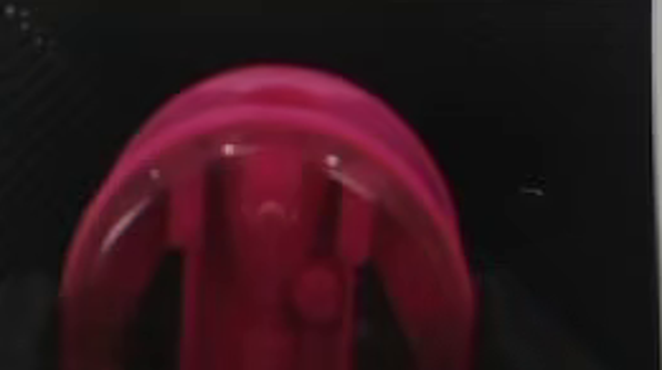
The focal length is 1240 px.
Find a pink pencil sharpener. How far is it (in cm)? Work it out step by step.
Pixel: (267, 297)
Opposite edges: (61, 288), (474, 306)
Size in pixels = √((474 − 61)² + (306 − 288)²) = 413 px
True size ≈ 3.6 cm
Distance from the camera = focal length × true size ÷ size in pixels = 1240 × 3.6 ÷ 413 = 10.8 cm
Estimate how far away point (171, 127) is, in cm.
10.9
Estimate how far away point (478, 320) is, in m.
0.10
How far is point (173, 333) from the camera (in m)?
0.11
